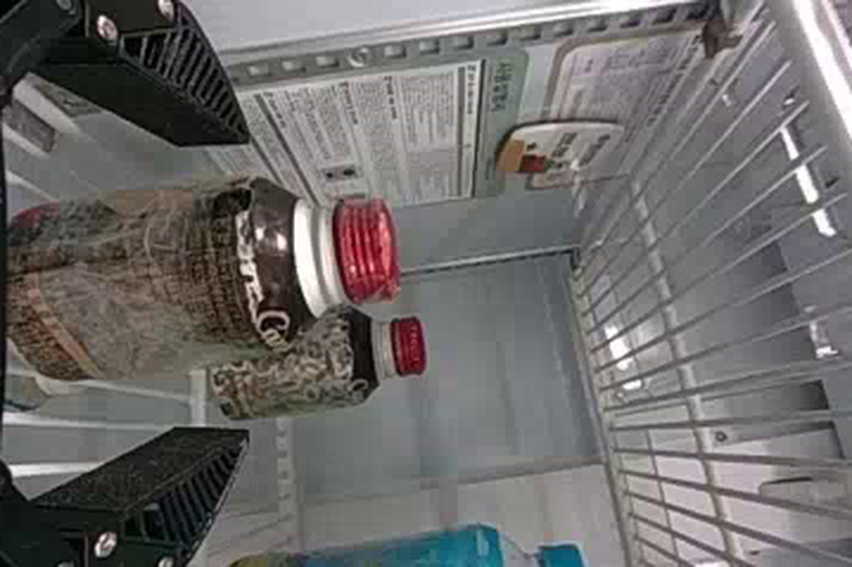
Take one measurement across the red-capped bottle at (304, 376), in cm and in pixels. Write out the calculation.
Physical span ≈ 12.9 cm
Edge pixels: (225, 413), (419, 323)
Apparent span = √((419 − 225)² + (413 − 323)²) = 214 px
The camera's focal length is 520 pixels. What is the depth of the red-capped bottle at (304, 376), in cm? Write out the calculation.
Depth = focal length × physical span / apparent span = 520 × 12.9 / 214 = 31.3 cm
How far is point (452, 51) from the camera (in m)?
0.22
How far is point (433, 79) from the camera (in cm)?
23.3
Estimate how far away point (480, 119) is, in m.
0.27
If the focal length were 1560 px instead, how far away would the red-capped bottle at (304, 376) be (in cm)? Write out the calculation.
Depth = focal length × physical span / apparent span = 1560 × 12.9 / 214 = 94.0 cm
